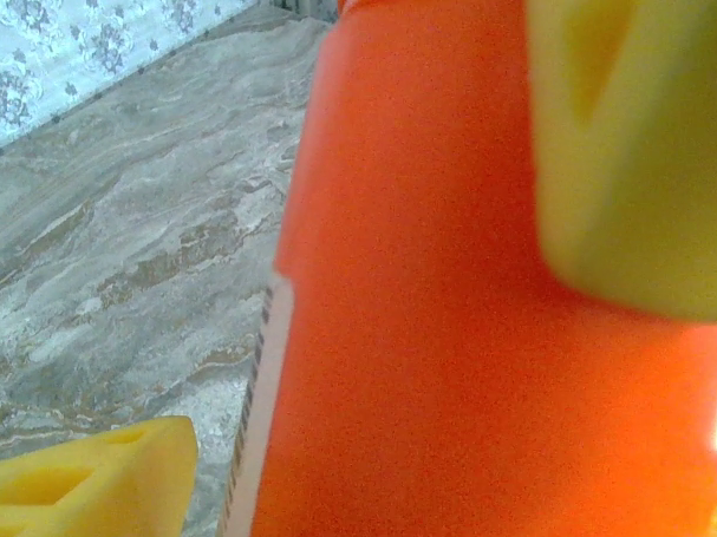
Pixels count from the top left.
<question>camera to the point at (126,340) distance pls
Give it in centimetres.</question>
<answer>about 31.1 cm</answer>
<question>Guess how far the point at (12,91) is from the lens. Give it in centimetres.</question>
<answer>about 41.8 cm</answer>
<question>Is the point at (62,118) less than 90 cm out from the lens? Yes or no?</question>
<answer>yes</answer>
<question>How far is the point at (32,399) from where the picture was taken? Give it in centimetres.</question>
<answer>about 28.1 cm</answer>
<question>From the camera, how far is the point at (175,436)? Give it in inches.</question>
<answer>about 3.4 in</answer>
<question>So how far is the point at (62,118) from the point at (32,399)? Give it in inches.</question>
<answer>about 12.0 in</answer>
